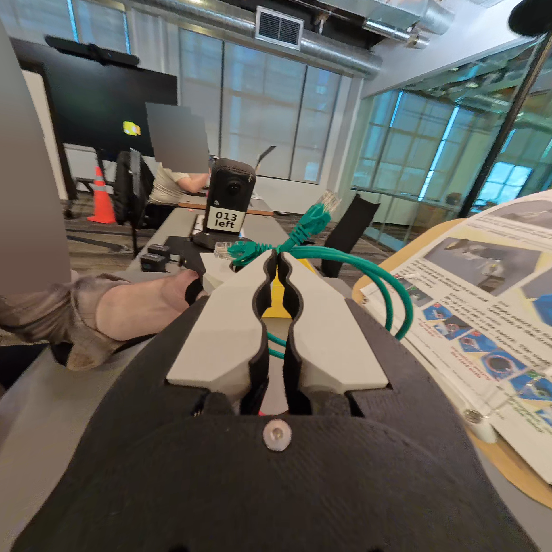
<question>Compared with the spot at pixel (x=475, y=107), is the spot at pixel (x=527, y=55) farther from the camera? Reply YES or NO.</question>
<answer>NO.</answer>
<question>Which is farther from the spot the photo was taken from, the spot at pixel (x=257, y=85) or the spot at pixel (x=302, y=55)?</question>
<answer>The spot at pixel (x=257, y=85) is the more distant one.</answer>
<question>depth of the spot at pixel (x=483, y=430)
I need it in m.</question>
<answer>Looks like 0.21 m.</answer>
